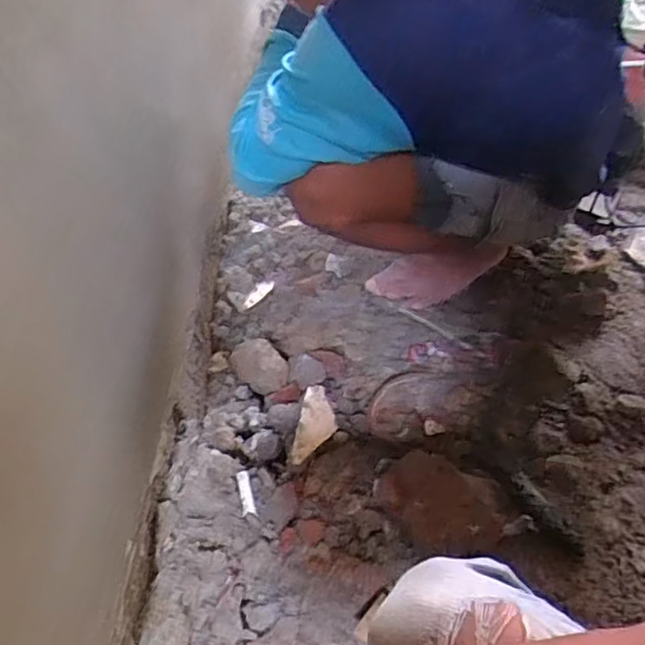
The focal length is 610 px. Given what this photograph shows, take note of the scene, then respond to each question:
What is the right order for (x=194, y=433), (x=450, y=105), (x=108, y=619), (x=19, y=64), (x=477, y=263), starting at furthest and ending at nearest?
(x=477, y=263)
(x=194, y=433)
(x=450, y=105)
(x=108, y=619)
(x=19, y=64)

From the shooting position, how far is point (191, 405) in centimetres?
99.6

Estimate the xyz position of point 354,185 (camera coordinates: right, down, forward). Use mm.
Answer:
(42, -178, 793)

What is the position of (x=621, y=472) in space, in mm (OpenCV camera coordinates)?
(439, 220, 893)

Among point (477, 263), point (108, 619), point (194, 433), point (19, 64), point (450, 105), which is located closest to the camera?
point (19, 64)

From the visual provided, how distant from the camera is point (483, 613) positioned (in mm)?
422

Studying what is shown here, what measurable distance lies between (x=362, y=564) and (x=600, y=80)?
738 millimetres

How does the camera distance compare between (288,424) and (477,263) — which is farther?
(477,263)

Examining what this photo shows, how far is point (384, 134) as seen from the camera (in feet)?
2.324

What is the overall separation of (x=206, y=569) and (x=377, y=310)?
0.535 m

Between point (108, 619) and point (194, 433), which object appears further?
point (194, 433)

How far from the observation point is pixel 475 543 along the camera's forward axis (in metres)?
0.827

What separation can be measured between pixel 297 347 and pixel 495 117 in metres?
0.509

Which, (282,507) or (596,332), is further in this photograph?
(596,332)

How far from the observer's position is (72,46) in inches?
23.24

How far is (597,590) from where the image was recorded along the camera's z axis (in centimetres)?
79.0

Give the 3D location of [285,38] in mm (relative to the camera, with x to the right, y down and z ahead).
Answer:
(-51, -390, 837)

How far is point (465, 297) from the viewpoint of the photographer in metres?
1.129

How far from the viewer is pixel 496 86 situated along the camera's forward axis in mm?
750

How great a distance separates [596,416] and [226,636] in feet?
2.079

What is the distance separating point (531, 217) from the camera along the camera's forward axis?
99.2 cm

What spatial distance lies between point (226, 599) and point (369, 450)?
29.1 centimetres

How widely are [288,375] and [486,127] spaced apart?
49.9 centimetres
